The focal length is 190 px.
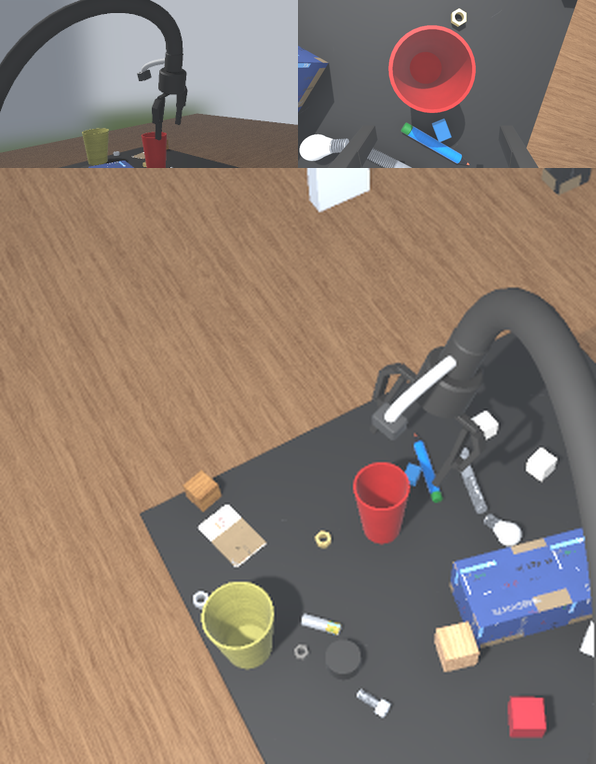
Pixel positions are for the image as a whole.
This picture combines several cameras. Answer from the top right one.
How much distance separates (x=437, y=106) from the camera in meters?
0.161

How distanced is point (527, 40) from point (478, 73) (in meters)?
0.091

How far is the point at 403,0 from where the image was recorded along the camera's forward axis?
0.805 feet

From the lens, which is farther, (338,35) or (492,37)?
(492,37)

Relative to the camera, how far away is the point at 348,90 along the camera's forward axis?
0.245 meters

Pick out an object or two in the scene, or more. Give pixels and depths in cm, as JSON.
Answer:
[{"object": "nut", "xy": [462, 15], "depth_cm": 25.5}, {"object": "cup", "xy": [432, 69], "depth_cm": 25.7}, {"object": "block", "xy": [441, 130], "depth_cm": 25.8}, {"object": "bulb", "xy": [320, 147], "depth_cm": 22.1}, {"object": "bolt", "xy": [385, 160], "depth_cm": 24.4}, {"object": "marker", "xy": [433, 143], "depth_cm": 25.7}]

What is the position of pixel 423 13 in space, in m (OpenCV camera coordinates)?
(-0.031, -0.094, 0.251)

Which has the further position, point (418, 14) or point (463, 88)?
point (418, 14)

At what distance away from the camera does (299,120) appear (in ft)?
0.782

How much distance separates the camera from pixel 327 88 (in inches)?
9.45

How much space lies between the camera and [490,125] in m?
0.285

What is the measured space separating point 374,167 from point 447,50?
7.58 inches

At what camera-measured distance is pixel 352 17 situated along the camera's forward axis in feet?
0.777

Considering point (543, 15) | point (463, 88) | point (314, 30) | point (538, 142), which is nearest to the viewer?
point (463, 88)

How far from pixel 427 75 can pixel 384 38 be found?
2.93 inches

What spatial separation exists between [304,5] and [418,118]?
0.198 meters

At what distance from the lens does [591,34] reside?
1.267 m

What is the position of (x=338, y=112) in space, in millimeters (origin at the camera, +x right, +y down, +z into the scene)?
(-144, 38, 245)
